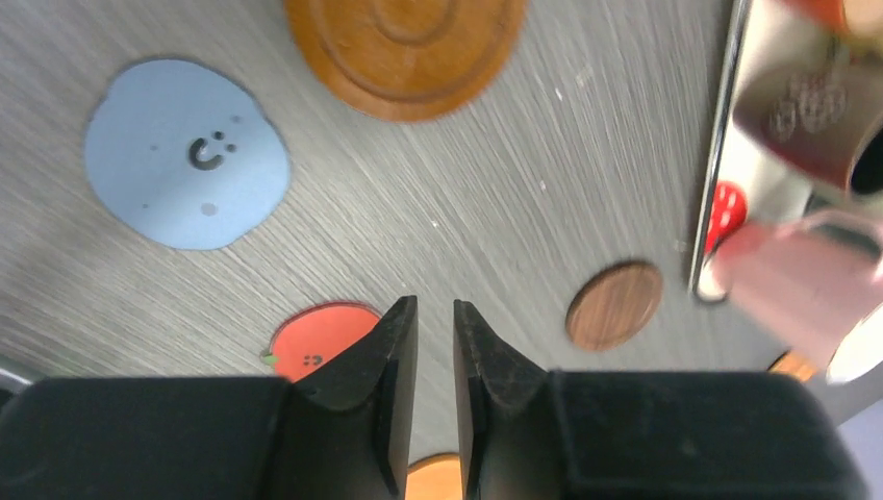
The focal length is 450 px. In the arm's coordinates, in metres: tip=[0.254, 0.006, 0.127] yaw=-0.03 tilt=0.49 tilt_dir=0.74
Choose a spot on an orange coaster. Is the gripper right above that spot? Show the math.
Orange coaster: pixel (326, 327)
Where the gripper would land: (359, 183)
Offset right in the picture ≈ -0.029 m
Offset up in the picture ≈ -0.093 m
Picture right, in the arm's axes = (cos(yaw), sin(yaw)) = (cos(-0.03), sin(-0.03)) = (1.000, -0.030)
Picture up, in the arm's axes = (-sin(yaw), cos(yaw)) = (0.030, 1.000)
Move = offset right * picture right + offset up * picture up = -0.029 * (1.000, -0.030) + (-0.093) * (0.030, 1.000) = (-0.032, -0.092) m
New position = tip + move = (0.254, 0.006) + (-0.032, -0.092) = (0.222, -0.086) m
Distance to move = sqrt((-0.032)^2 + (-0.092)^2) = 0.097 m
Lined up (within 0.02 m)? 0.097 >= 0.02, so no
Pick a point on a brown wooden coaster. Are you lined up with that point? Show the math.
Brown wooden coaster: pixel (406, 56)
Where the gripper would land: (359, 183)
Offset right in the picture ≈ 0.025 m
Offset up in the picture ≈ 0.063 m
Picture right, in the arm's axes = (cos(yaw), sin(yaw)) = (cos(-0.03), sin(-0.03)) = (1.000, -0.030)
Picture up, in the arm's axes = (-sin(yaw), cos(yaw)) = (0.030, 1.000)
Move = offset right * picture right + offset up * picture up = 0.025 * (1.000, -0.030) + 0.063 * (0.030, 1.000) = (0.027, 0.062) m
New position = tip + move = (0.254, 0.006) + (0.027, 0.062) = (0.281, 0.068) m
Distance to move = sqrt(0.027^2 + 0.062^2) = 0.068 m
Lined up (within 0.02 m)? 0.068 >= 0.02, so no
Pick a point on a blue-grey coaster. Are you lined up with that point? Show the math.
Blue-grey coaster: pixel (188, 172)
Where the gripper would land: (359, 183)
Offset right in the picture ≈ -0.079 m
Offset up in the picture ≈ 0.017 m
Picture right, in the arm's axes = (cos(yaw), sin(yaw)) = (cos(-0.03), sin(-0.03)) = (1.000, -0.030)
Picture up, in the arm's axes = (-sin(yaw), cos(yaw)) = (0.030, 1.000)
Move = offset right * picture right + offset up * picture up = -0.079 * (1.000, -0.030) + 0.017 * (0.030, 1.000) = (-0.078, 0.019) m
New position = tip + move = (0.254, 0.006) + (-0.078, 0.019) = (0.176, 0.025) m
Distance to move = sqrt((-0.078)^2 + 0.019^2) = 0.080 m
Lined up (within 0.02 m)? 0.080 >= 0.02, so no
